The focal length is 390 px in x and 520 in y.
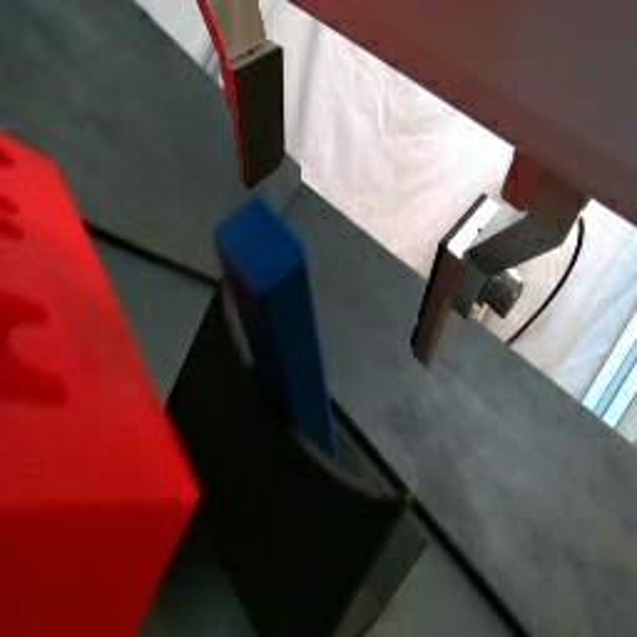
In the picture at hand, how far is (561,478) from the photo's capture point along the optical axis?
1.171ft

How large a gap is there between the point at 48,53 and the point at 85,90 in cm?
3.3

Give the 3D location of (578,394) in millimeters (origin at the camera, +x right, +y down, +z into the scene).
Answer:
(336, 69, 484)

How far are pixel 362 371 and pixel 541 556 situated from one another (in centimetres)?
20.2

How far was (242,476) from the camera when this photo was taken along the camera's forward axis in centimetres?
17.2

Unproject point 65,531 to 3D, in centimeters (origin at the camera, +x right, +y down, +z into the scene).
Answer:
(-5.5, 3.5, 8.6)

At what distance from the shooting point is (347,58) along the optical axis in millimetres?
771

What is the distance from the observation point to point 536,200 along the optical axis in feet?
0.280

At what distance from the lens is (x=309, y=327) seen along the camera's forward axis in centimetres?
14.3

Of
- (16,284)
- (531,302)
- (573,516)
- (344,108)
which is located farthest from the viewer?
(344,108)

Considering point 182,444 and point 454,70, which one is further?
point 182,444

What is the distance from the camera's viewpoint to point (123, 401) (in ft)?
0.395

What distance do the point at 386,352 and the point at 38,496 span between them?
1.276ft

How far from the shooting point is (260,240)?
13.1cm

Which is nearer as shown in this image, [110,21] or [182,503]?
[182,503]

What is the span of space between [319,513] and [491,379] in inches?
13.10

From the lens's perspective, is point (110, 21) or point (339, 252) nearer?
point (110, 21)

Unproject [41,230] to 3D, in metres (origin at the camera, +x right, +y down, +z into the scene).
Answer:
(-0.119, -0.030, 0.170)

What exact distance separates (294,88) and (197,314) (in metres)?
0.598

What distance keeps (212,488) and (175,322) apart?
0.175 metres

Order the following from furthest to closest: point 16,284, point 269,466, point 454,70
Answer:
point 269,466 → point 16,284 → point 454,70

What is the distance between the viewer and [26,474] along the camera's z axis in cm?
8.3

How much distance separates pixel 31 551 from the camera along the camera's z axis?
0.271 feet
